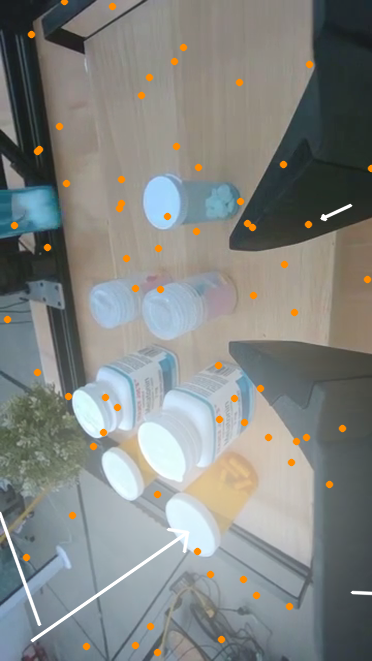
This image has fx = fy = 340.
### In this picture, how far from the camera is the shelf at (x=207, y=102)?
20.1 cm

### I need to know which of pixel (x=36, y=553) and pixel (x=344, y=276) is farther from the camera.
pixel (x=36, y=553)

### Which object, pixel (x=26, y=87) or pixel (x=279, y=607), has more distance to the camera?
pixel (x=279, y=607)

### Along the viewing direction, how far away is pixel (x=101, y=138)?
26.7 cm

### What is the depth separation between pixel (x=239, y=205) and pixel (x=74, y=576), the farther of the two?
363.0 cm

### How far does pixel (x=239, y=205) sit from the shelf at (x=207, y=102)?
6.4 cm

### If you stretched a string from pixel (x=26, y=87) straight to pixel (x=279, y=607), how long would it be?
240.3 cm

